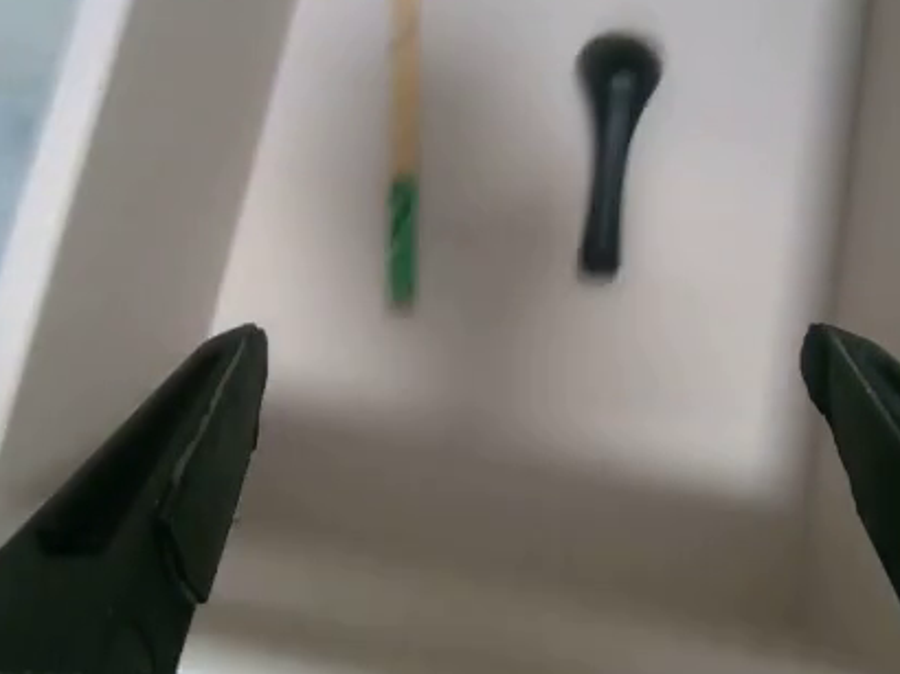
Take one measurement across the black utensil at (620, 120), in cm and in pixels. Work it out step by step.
Physical size ~ 12.9 cm
Edge pixels: (620, 34), (620, 264)
Size in pixels = 264 - 34 = 230 px
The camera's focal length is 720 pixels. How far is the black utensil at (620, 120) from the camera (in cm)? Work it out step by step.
Distance from the camera = focal length * physical size / size in pixels = 720 * 12.9 / 230 = 40.4 cm
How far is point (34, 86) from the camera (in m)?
0.641
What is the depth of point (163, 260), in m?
0.339
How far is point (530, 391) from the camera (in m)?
0.395
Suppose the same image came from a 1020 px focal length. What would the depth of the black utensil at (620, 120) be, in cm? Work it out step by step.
Distance from the camera = focal length * physical size / size in pixels = 1020 * 12.9 / 230 = 57.2 cm
